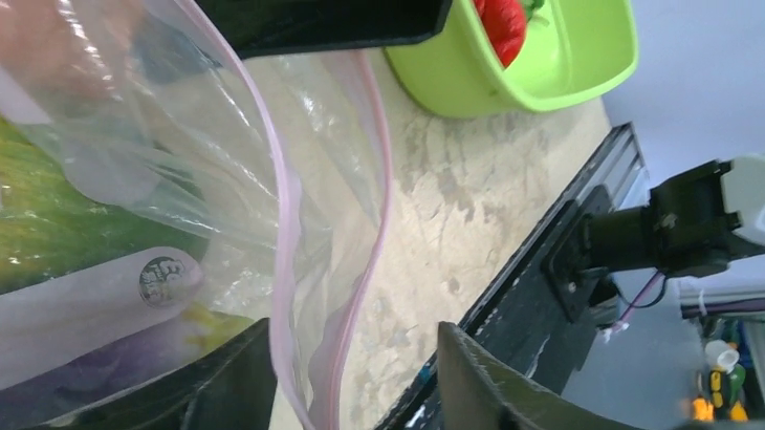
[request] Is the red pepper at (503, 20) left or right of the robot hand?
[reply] right
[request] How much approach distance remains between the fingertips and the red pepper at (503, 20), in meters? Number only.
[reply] 0.26
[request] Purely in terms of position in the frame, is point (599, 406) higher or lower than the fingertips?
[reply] lower
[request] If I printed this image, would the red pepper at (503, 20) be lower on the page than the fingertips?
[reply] no
